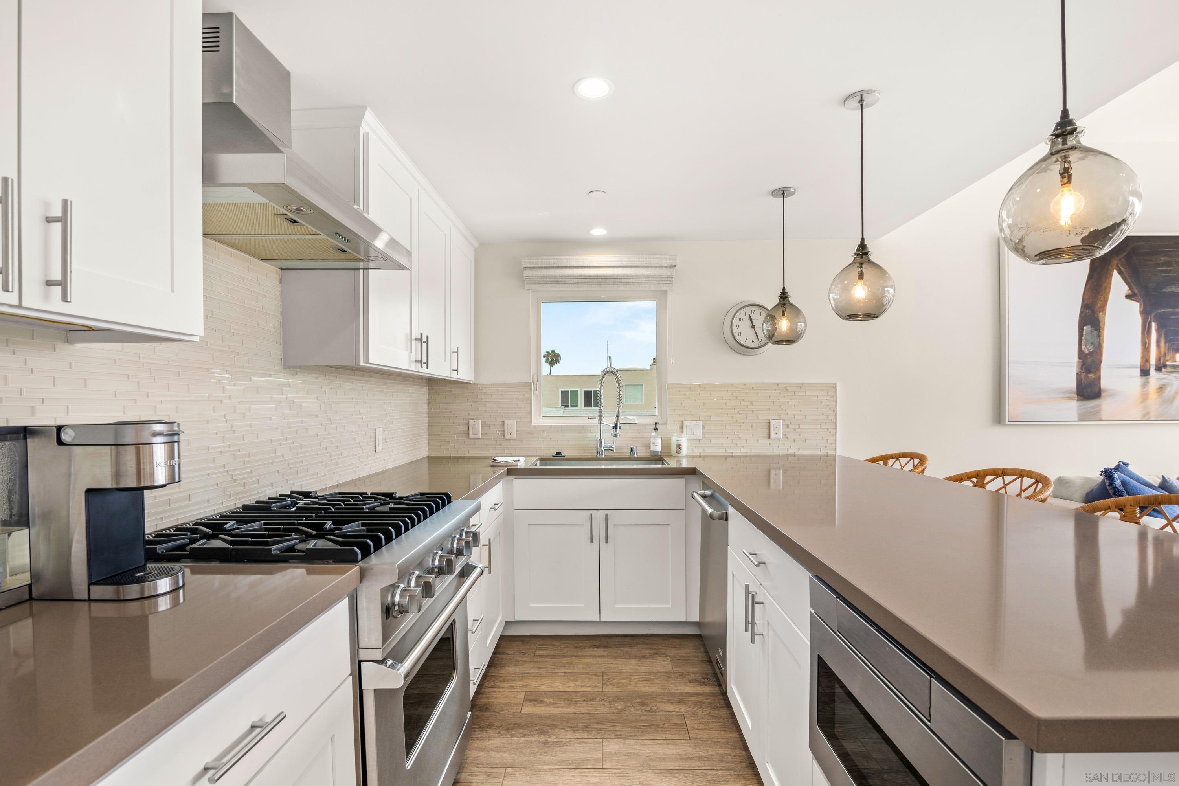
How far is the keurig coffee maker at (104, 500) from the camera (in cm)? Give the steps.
Endpoints: (105, 423), (104, 600)
Actual span ≈ 29.2 cm
Apparent span = √((105 - 104)² + (600 - 423)²) = 177 px
Focal length ≈ 590 px
Distance from the camera = focal length × actual span / apparent span = 590 × 29.2 / 177 = 97.3 cm
